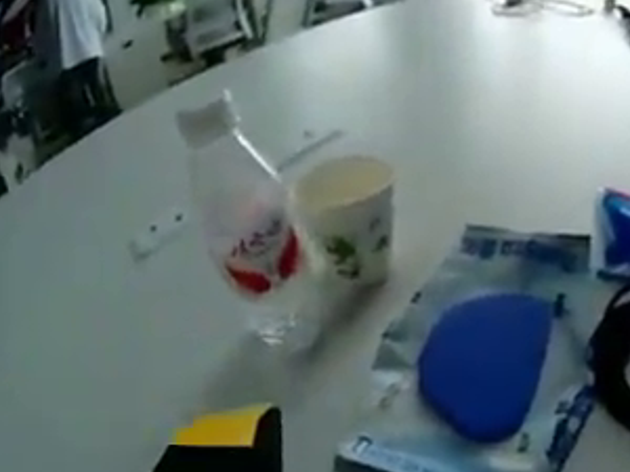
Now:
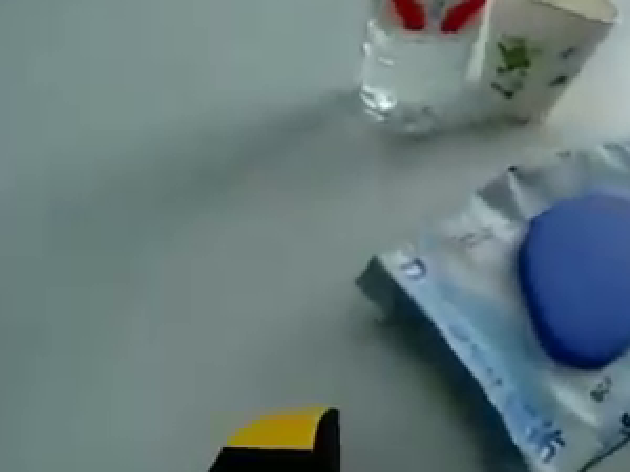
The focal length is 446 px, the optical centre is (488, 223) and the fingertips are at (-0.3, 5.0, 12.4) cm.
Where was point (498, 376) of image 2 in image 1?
out of view
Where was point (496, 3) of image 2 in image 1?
[305, 222]
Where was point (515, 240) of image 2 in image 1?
[413, 383]
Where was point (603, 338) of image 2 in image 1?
[508, 408]
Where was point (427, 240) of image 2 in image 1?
[360, 420]
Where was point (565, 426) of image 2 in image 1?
out of view
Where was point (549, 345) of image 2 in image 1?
[472, 436]
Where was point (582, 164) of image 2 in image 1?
[432, 294]
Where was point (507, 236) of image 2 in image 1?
[406, 384]
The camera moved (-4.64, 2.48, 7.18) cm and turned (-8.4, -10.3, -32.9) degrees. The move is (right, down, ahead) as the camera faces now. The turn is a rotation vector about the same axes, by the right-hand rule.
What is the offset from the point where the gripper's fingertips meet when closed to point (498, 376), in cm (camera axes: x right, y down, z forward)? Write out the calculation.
In image 1: out of view, so can't triangulate
Depth by eye ≈ 15.3 cm
Right of the camera ≈ 0.3 cm
Down from the camera ≈ 5.5 cm
From the fingertips = (right, down, depth) - fingertips = (0.3, 5.5, 15.3) - (-0.3, 5.0, 12.4) = (0.6, 0.5, 2.9) cm
Between the fingers? no
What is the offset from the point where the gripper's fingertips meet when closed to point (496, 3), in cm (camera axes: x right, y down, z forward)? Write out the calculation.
In image 1: (305, 222)
Lens distortion: too large to triangulate
Depth by eye ≈ 22.2 cm
Right of the camera ≈ 0.4 cm
Down from the camera ≈ -12.0 cm
From the fingertips = (right, down, depth) - fingertips = (0.4, -12.0, 22.2) - (-0.3, 5.0, 12.4) = (0.7, -17.0, 9.8) cm
Between the fingers? no
